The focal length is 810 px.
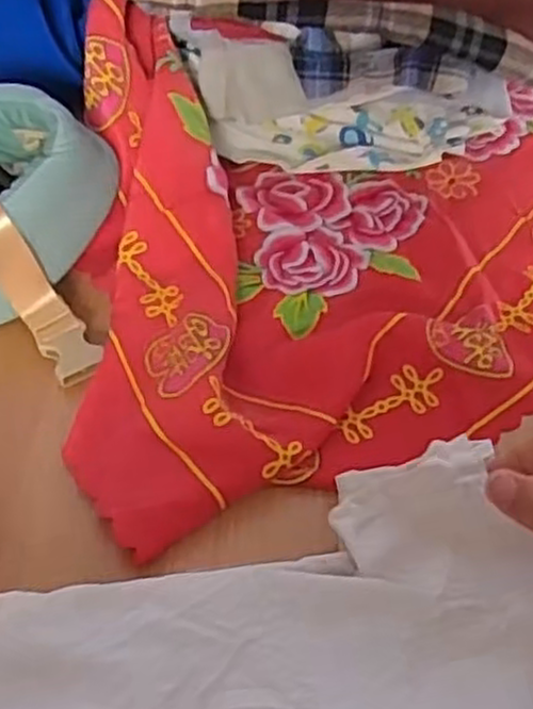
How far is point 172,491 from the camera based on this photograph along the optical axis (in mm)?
424

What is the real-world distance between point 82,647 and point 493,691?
0.601ft

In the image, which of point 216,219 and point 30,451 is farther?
point 216,219

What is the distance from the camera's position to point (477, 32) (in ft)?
1.938

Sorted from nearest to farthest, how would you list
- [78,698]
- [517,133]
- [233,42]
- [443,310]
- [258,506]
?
[78,698]
[258,506]
[443,310]
[233,42]
[517,133]

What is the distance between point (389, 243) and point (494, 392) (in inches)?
5.93

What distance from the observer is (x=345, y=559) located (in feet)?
1.316

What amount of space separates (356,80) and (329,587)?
14.94 inches

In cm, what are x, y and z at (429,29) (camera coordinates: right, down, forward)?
(11.5, -22.9, 57.8)

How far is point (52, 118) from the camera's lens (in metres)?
0.512

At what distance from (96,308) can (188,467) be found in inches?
6.11

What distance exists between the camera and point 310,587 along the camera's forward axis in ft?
1.288

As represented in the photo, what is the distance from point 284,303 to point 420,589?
222mm

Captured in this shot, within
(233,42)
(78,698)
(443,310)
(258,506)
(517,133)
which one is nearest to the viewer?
(78,698)

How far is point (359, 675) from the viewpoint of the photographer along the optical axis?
360 millimetres

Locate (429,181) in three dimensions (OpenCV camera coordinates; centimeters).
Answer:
(12.7, -13.5, 63.8)

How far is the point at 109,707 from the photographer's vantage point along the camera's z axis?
34.3 cm

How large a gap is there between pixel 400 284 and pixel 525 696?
0.939 ft

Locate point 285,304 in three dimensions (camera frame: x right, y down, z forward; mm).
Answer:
(12, -33, 542)

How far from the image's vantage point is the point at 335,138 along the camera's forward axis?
64.5cm

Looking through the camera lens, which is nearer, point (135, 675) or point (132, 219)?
point (135, 675)

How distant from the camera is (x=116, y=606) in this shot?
38.0 cm
